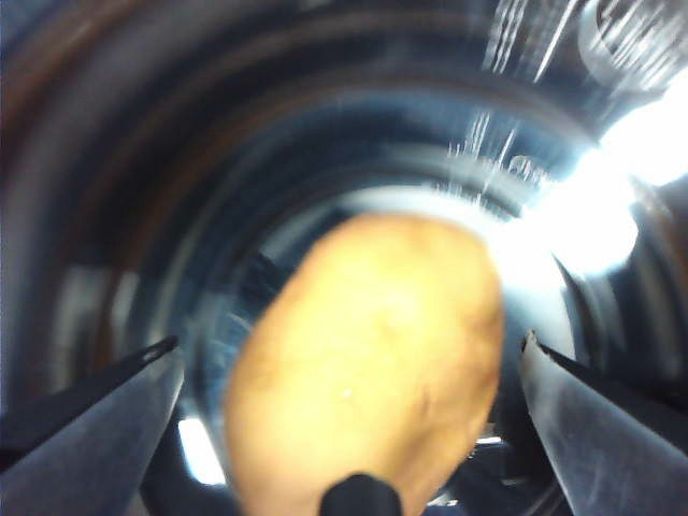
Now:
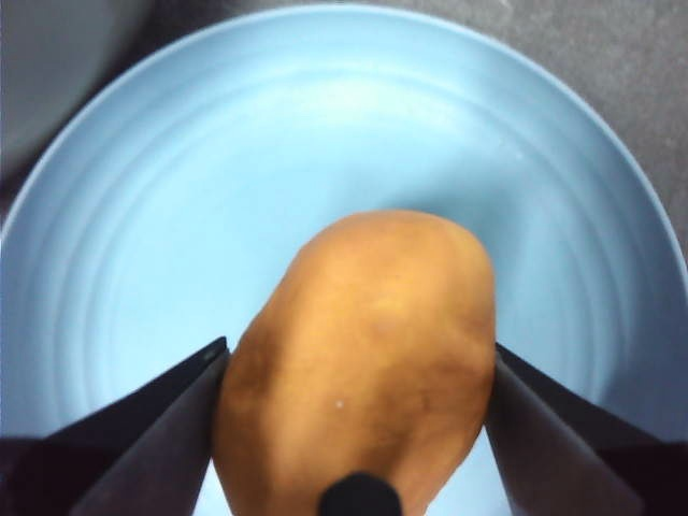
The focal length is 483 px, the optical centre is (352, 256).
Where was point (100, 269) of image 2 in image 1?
out of view
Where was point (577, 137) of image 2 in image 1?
out of view
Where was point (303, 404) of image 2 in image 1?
moved
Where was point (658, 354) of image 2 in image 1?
out of view
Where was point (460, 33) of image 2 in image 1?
out of view
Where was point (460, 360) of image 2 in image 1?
moved
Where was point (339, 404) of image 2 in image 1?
moved
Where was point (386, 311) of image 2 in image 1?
moved
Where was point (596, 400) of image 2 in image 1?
on the gripper
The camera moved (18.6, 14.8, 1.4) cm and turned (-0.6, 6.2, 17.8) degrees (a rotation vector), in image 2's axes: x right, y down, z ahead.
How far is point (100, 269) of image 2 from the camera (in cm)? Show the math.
Same point in image 1: out of view, so can't triangulate
Estimated depth ≈ 15.7 cm
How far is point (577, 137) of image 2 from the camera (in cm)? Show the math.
Same point in image 1: out of view, so can't triangulate
Estimated depth ≈ 14.2 cm
